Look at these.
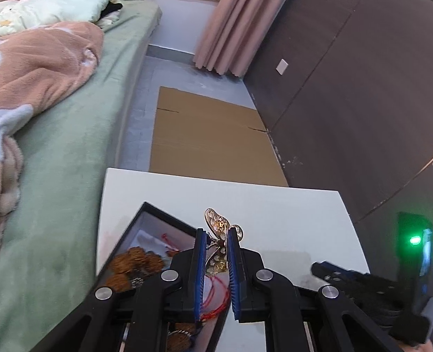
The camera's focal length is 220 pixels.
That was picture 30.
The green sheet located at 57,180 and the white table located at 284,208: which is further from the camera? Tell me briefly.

Farther: the white table

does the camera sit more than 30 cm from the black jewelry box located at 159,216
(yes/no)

No.

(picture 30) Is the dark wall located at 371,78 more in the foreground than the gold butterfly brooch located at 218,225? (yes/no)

No.

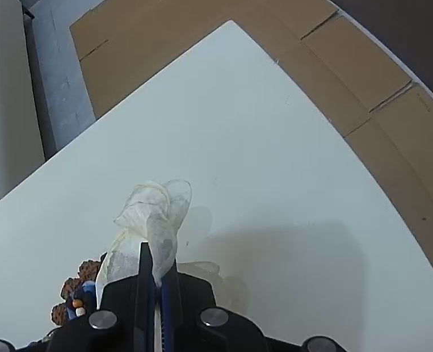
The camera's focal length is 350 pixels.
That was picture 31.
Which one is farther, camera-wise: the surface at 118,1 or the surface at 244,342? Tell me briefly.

The surface at 118,1, by depth.

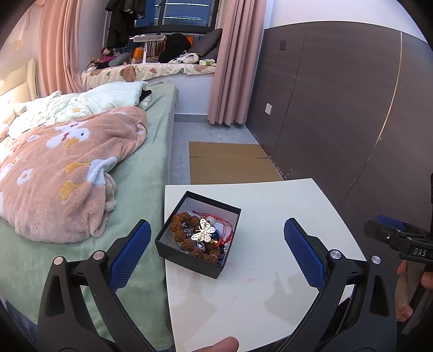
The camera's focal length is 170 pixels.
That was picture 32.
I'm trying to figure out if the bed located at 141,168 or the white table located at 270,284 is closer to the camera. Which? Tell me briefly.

The white table is closer.

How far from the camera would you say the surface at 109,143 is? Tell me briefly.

It's roughly 40.6 cm from the lens.

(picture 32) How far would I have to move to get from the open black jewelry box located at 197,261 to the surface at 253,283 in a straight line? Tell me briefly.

About 11.1 cm, straight-line.

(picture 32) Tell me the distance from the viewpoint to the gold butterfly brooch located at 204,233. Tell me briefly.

About 25.9 cm.

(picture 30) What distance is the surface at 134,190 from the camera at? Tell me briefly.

25.2 cm from the camera.

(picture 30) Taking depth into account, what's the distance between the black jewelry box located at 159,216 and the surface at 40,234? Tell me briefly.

Close to 14.3 cm.

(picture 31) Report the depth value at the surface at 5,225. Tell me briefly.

Close to 26.5 cm.

